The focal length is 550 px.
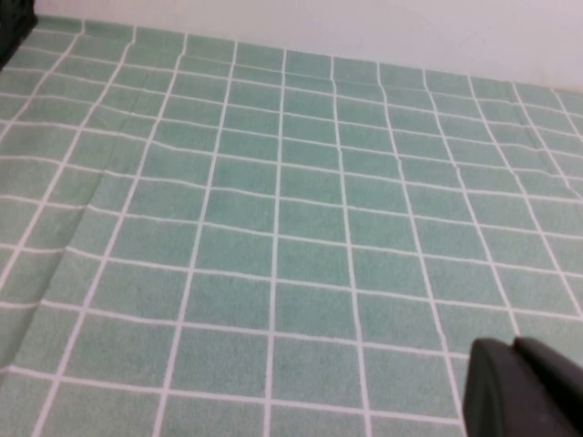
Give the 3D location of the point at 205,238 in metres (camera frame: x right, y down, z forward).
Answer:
(-0.048, 0.008, 0.336)

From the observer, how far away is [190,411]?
9.95 inches

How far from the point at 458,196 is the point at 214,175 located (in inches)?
7.22

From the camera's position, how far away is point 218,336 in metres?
0.28

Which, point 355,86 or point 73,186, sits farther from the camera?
point 355,86

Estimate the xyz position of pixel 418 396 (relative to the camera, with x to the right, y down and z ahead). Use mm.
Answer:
(68, 87, 281)

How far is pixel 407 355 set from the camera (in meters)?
0.30

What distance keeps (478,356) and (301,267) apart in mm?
226

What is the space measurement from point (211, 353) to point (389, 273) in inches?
4.93

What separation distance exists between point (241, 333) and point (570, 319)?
20.6 cm

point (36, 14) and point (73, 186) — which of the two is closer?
point (73, 186)

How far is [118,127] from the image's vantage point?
40.5 cm

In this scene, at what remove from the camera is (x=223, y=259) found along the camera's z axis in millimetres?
325

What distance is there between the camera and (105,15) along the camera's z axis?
51.8 centimetres

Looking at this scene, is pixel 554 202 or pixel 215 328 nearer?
pixel 215 328

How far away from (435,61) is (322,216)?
0.931ft

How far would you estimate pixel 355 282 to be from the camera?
331 mm

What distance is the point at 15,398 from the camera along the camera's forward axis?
241 mm

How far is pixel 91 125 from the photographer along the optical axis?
40.0 centimetres

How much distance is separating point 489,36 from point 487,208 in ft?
0.76

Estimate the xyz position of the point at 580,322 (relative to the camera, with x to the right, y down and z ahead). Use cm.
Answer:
(18.2, 6.0, 34.2)
